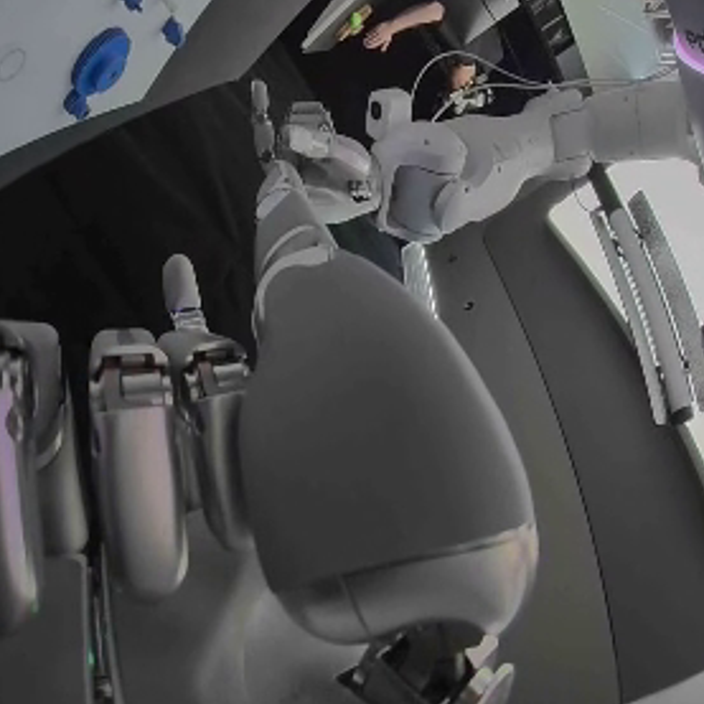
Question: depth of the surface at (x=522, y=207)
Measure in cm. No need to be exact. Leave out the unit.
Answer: 237

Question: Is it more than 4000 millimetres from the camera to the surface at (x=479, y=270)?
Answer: No

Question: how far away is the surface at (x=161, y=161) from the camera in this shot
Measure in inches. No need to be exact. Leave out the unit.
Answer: 31

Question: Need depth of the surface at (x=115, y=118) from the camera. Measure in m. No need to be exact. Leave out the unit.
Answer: 0.31

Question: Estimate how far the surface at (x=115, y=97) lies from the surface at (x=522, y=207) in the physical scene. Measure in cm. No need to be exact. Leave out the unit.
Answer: 269

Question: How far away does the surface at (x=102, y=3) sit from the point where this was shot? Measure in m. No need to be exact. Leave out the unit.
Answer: 0.14

